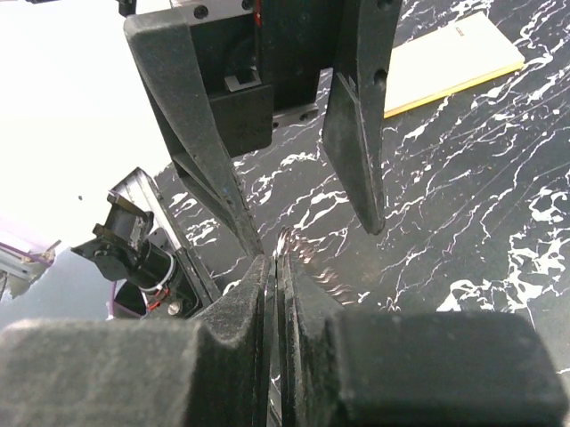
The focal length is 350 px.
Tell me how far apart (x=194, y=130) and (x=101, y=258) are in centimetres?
33.8

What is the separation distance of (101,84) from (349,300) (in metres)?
0.584

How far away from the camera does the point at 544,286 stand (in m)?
0.309

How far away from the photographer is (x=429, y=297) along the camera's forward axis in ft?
1.136

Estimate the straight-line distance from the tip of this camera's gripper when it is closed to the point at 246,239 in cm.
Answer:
2.1

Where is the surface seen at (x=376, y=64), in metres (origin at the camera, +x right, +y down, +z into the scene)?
(0.042, -0.070, 0.160)

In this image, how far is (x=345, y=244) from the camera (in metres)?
0.425

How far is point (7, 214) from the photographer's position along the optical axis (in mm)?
673

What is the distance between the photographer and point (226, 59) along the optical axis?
15.9 centimetres

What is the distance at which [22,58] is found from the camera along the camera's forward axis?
22.09 inches

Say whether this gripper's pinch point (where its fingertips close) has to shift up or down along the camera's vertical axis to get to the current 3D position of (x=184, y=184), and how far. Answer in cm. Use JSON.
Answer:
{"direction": "up", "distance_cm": 3.5}

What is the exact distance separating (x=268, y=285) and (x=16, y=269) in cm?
78.0

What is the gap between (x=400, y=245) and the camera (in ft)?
1.284

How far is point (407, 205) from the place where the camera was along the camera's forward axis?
41.7cm

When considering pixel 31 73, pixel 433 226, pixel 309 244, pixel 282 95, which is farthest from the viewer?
pixel 31 73

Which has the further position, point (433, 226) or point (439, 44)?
point (439, 44)

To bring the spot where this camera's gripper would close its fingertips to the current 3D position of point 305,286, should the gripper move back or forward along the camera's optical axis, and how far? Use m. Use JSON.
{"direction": "back", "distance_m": 0.045}

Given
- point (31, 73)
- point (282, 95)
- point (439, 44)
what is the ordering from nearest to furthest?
point (282, 95)
point (439, 44)
point (31, 73)

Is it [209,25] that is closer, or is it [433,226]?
[209,25]

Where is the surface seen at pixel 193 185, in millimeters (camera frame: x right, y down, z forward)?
(-52, -18, 197)

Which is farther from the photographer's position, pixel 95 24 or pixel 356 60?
pixel 95 24

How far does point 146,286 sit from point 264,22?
432mm

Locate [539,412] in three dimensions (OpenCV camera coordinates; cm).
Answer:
(2.1, 1.6, 2.9)

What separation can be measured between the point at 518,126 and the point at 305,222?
0.282 metres

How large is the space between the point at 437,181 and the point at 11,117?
0.691 m

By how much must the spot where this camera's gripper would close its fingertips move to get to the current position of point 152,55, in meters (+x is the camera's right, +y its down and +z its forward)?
(-0.039, -0.074, -0.026)

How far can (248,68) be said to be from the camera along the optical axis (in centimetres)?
16.9
